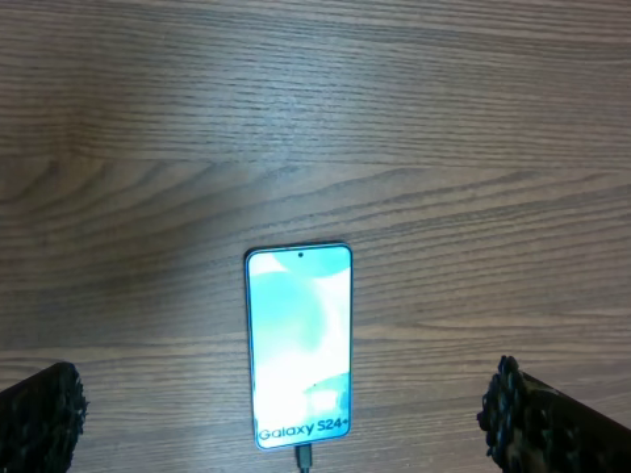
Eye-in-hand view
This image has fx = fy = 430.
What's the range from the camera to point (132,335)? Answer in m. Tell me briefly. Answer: The z-distance from the camera to point (132,335) is 0.281 m.
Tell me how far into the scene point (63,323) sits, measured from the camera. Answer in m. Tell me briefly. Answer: Point (63,323) sits 0.267 m from the camera.
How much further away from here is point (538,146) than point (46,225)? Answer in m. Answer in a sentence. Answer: Compared with point (46,225), point (538,146) is farther from the lens by 0.081 m.
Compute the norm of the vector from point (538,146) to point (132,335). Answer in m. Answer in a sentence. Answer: A straight line from point (538,146) to point (132,335) would be 0.327 m long.
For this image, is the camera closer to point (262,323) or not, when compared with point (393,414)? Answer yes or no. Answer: Yes.
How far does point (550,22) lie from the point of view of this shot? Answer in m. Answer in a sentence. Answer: The distance between the camera and point (550,22) comes out to 0.312 m.
